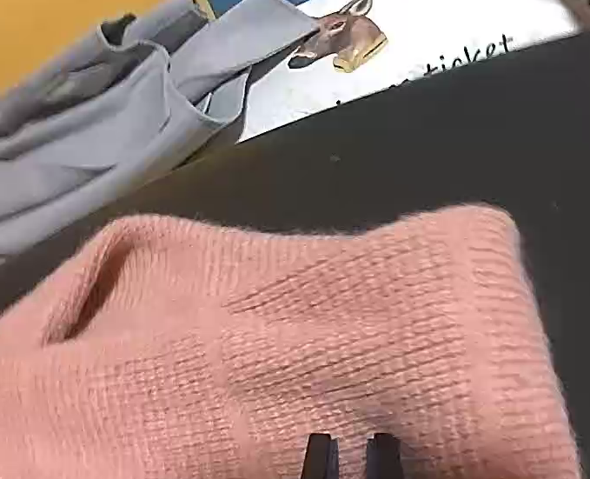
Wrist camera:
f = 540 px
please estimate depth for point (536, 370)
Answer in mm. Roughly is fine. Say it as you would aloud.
one hundred four millimetres

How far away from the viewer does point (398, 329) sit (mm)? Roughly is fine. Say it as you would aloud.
one hundred seventeen millimetres

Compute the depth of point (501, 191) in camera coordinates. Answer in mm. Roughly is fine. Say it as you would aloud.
one hundred seventy-seven millimetres

